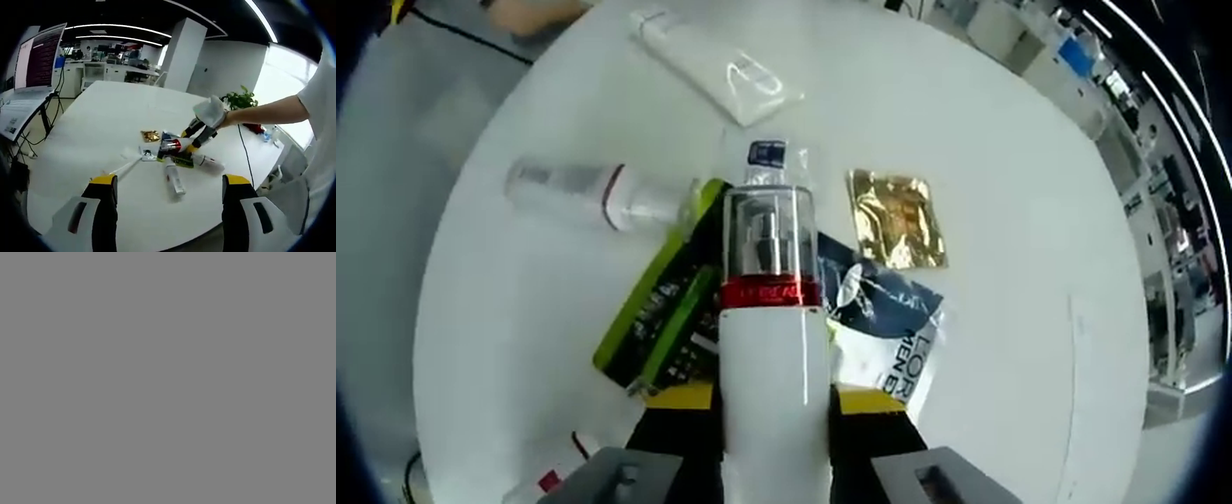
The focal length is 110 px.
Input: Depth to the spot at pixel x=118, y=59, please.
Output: 123.3 inches, roughly.
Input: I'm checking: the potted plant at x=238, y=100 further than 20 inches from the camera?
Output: Yes
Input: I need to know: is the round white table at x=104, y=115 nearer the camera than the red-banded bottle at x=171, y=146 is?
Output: No
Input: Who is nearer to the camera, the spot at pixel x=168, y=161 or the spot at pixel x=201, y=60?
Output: The spot at pixel x=168, y=161 is in front.
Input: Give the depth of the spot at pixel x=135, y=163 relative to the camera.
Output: Somewhere near 11.1 inches.
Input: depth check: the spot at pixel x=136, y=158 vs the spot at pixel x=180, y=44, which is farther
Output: The spot at pixel x=180, y=44 is the more distant one.
